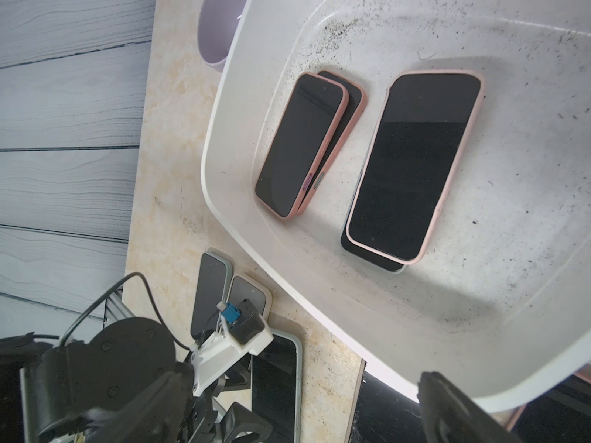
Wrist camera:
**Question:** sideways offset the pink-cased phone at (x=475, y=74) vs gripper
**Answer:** right by 136 millimeters

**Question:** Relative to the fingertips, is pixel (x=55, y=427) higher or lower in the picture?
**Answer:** lower

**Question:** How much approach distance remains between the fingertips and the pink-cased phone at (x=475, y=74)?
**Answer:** about 168 millimeters

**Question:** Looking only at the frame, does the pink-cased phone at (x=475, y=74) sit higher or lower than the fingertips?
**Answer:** higher

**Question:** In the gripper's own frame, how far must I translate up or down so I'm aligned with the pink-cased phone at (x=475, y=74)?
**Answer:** up by 105 millimeters

